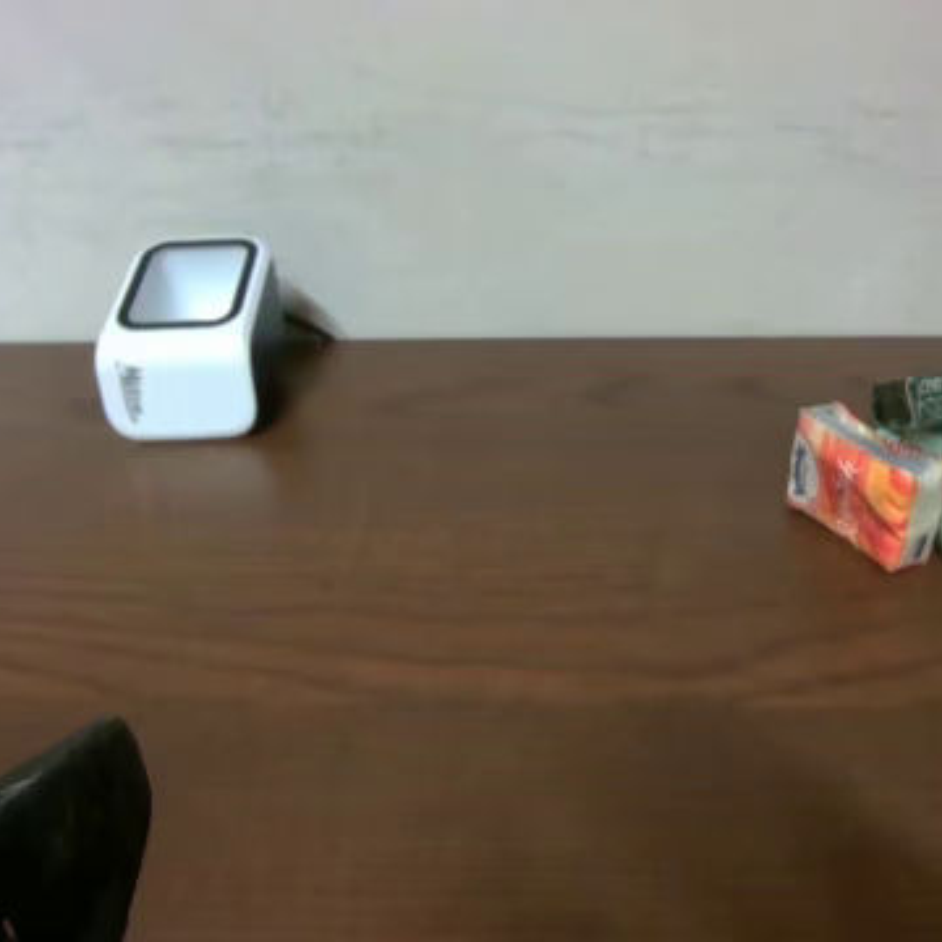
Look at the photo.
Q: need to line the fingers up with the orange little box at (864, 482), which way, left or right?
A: right
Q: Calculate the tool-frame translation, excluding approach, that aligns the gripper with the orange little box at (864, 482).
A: 5.2in to the right, 3.5in down
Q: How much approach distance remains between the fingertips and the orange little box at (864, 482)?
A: approximately 10.3in
